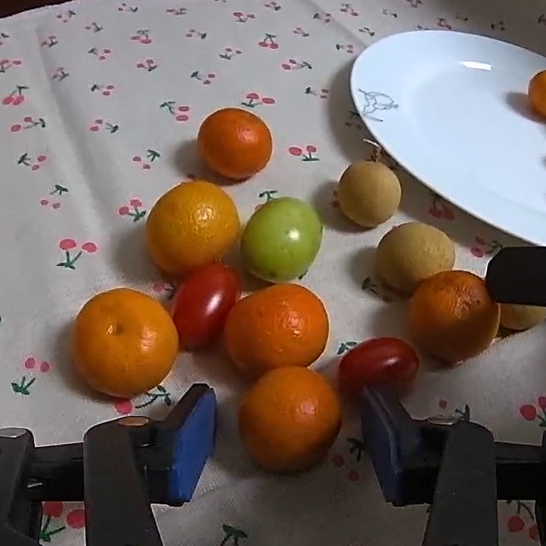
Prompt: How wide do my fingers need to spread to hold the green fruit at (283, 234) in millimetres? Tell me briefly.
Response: Maybe 27 mm.

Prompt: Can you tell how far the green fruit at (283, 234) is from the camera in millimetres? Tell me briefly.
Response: 198 mm from the camera.

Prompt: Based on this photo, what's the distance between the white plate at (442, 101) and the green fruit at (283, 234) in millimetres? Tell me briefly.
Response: Just about 162 mm.

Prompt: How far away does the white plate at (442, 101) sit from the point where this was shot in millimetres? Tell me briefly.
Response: About 306 mm.

